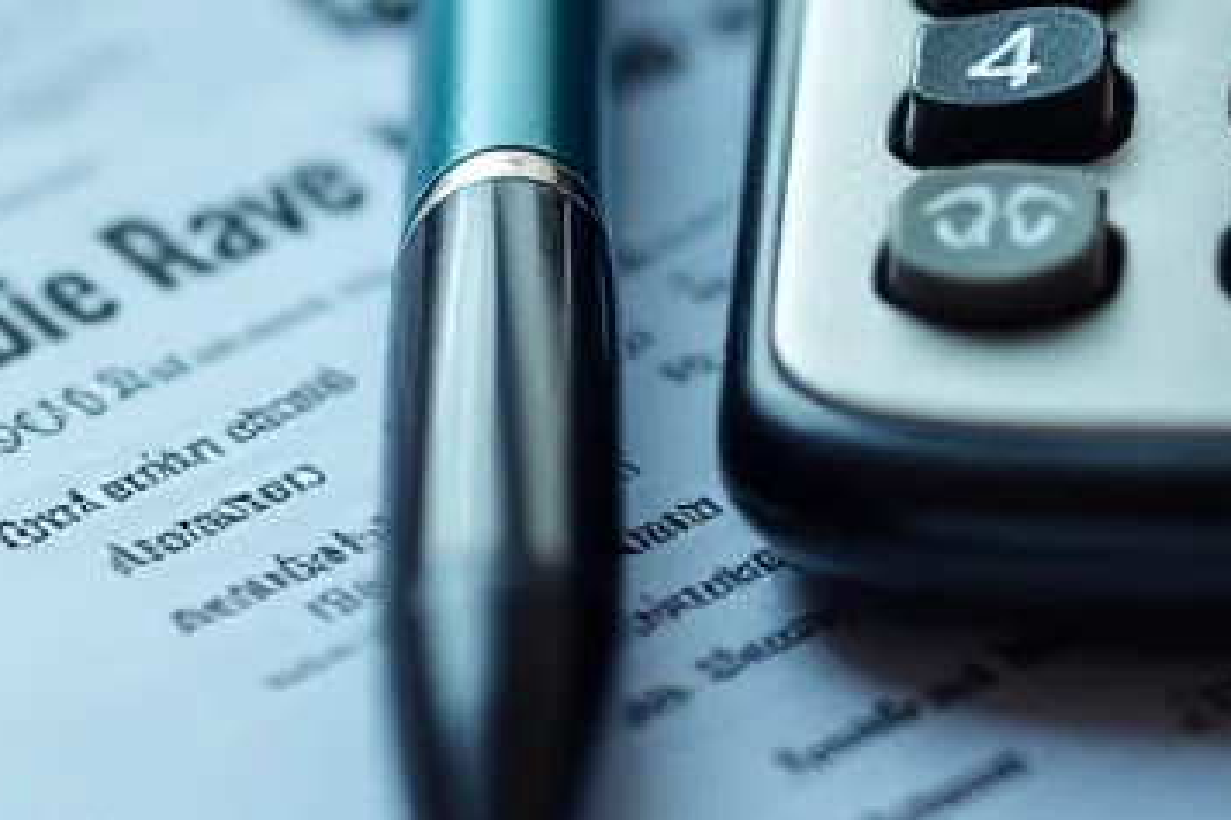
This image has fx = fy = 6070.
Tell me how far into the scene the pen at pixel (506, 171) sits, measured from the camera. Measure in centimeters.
32.9 cm, roughly.

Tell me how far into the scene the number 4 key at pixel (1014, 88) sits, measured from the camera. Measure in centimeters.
32.9 cm, roughly.

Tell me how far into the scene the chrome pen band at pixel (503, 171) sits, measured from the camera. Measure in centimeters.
32.9 cm, roughly.

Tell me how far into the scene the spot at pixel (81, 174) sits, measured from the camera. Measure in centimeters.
35.8 cm, roughly.

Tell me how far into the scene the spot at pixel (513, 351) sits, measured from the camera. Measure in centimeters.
31.3 cm, roughly.

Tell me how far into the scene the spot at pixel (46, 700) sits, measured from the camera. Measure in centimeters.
31.5 cm, roughly.

